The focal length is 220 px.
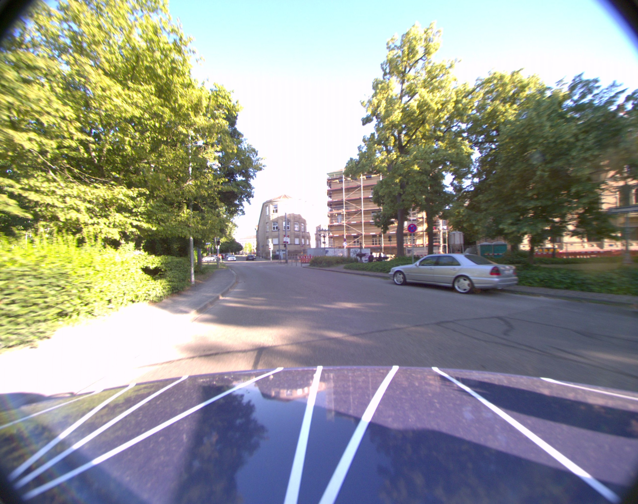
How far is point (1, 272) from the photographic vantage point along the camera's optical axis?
3544 millimetres

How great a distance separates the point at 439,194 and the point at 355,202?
2358cm

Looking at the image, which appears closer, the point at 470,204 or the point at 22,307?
the point at 22,307

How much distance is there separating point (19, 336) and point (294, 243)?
57.1m

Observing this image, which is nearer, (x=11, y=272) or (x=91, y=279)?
(x=11, y=272)

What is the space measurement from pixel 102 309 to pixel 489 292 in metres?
10.4

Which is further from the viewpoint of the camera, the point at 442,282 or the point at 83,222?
the point at 442,282

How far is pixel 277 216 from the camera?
5965cm

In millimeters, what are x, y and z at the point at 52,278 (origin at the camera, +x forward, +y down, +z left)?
(4145, 444, 4963)

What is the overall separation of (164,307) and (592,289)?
13.5 m

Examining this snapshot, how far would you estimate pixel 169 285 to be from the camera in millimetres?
7568

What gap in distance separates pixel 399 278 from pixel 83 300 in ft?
32.6

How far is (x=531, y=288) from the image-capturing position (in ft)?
27.4

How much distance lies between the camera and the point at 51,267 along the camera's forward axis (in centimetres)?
433

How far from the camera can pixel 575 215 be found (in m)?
7.28

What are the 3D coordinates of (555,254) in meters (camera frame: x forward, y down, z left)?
(21.37, 0.00, -22.40)

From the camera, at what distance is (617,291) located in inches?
266

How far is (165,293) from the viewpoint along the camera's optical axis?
292 inches

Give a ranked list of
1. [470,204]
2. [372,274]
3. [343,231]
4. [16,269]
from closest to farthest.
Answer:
[16,269]
[372,274]
[470,204]
[343,231]

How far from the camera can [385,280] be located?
1292 cm

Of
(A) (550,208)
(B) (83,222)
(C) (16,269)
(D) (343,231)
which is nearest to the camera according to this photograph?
(C) (16,269)

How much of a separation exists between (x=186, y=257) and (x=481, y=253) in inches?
1045

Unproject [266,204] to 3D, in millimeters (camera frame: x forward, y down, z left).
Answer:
(61418, -13776, 14732)
